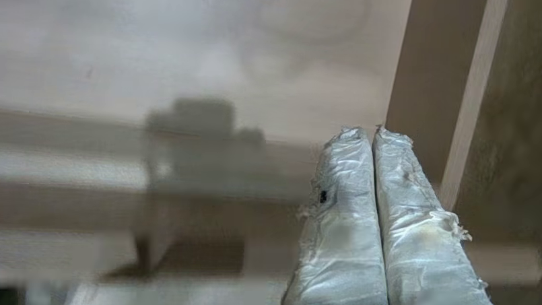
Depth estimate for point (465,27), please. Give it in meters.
Approximately 0.32 m.
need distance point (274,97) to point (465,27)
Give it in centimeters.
It comes to 17 cm.
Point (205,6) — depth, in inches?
Looks like 15 in.
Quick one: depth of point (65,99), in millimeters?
The camera is 368 mm from point (65,99).
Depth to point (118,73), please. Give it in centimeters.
37 cm or so.
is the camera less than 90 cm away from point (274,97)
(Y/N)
Y
